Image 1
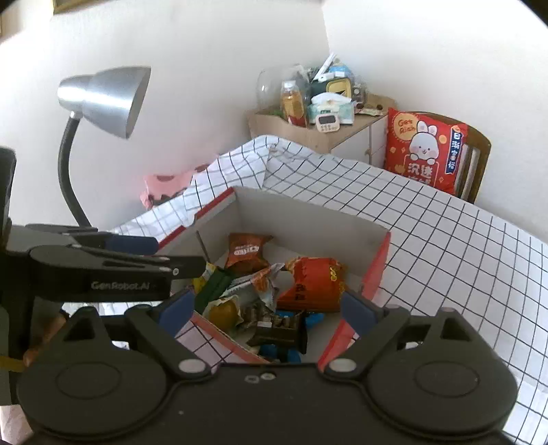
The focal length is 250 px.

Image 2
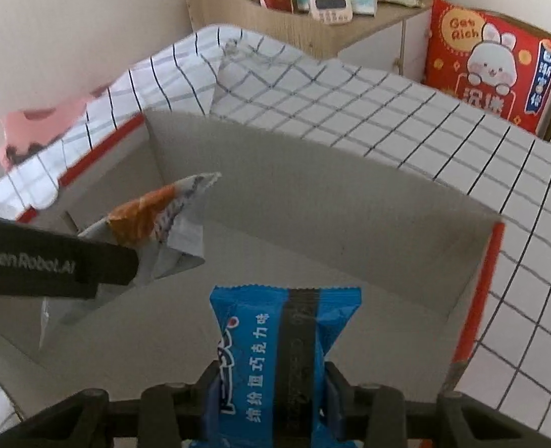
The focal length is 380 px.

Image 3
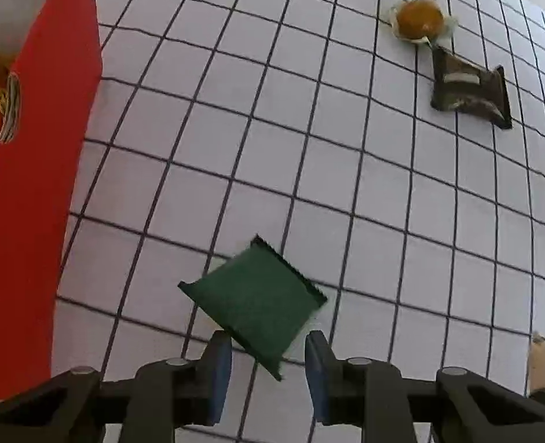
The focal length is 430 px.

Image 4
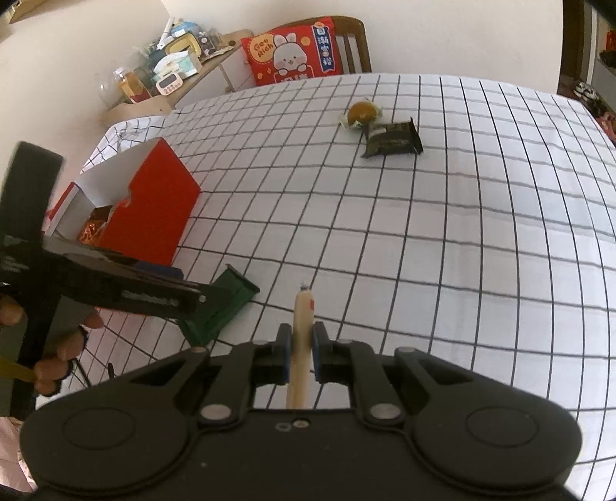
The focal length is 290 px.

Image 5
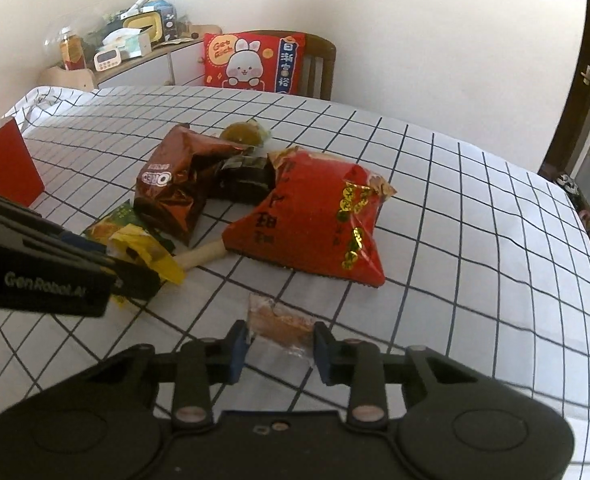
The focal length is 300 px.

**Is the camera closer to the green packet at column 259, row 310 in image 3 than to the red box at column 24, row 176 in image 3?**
Nope.

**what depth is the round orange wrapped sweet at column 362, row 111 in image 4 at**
The depth is 13.5 in.

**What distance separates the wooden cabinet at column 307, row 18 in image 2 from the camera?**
Close to 21.2 in.

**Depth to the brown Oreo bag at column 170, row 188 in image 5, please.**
Maybe 7.5 in.

